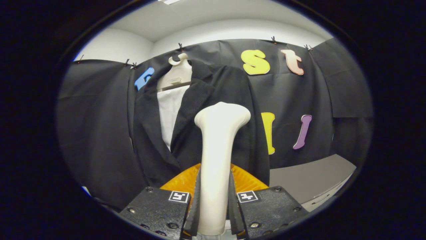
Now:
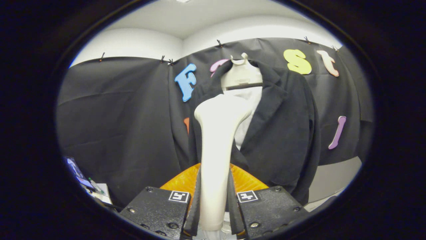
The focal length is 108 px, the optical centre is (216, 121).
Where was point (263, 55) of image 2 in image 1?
[219, 56]
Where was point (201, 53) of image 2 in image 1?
[161, 56]
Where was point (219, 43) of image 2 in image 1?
[180, 46]
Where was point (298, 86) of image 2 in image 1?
[232, 82]
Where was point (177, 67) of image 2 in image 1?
[138, 70]
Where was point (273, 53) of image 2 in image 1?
[231, 54]
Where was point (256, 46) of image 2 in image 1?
[214, 48]
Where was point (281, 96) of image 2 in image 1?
[207, 92]
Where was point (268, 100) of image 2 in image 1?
[191, 97]
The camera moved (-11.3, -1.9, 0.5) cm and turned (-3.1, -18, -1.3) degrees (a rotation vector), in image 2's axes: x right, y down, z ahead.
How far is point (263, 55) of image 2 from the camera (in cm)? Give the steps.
In image 1: (219, 56)
Lens distortion: too large to triangulate
Depth ≈ 57.2 cm
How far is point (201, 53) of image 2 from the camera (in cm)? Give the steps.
In image 1: (161, 56)
Lens distortion: too large to triangulate
Depth ≈ 80.6 cm
